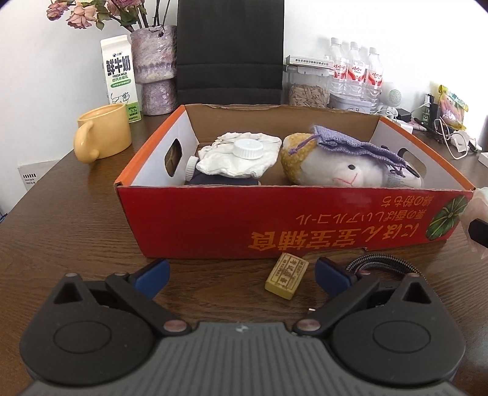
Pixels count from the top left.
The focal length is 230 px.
1. In terms of distance to the camera, which is greater: the yellow mug at x=104, y=134 or the purple knitted pouch at x=351, y=143?
The yellow mug.
2. Which is the more faraway one, the bottle cap at x=248, y=147 or the red cardboard box at x=274, y=225?
The bottle cap.
3. how far away is the small yellow block at x=287, y=278 from the camera in this shot
Report lengths in centimetres.
14.7 cm.
